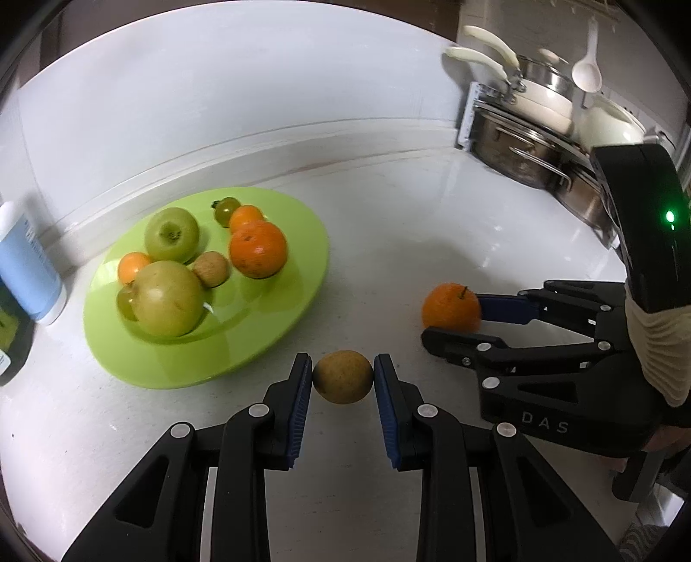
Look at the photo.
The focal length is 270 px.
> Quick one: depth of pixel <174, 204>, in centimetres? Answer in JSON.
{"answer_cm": 23.9}
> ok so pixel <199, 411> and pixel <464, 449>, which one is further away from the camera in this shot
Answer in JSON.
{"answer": "pixel <199, 411>"}
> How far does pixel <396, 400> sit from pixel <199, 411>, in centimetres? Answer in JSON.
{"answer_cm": 11.7}
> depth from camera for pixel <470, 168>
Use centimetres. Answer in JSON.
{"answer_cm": 41.6}
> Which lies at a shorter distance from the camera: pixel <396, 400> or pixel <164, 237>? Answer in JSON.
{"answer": "pixel <396, 400>"}
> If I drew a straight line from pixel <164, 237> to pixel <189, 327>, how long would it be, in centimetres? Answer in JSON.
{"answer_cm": 8.0}
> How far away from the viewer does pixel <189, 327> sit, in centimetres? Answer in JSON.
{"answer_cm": 14.8}
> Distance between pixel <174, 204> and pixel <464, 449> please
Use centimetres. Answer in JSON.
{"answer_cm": 31.7}
